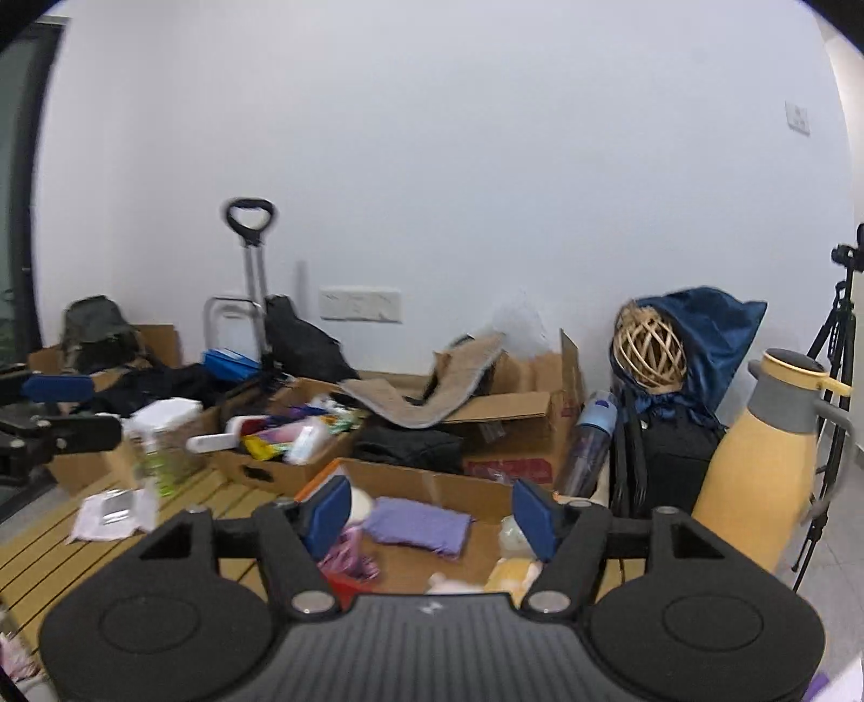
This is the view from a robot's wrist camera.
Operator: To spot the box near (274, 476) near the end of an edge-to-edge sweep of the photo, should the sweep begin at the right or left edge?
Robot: Right.
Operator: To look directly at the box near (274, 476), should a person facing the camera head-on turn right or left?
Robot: Right.
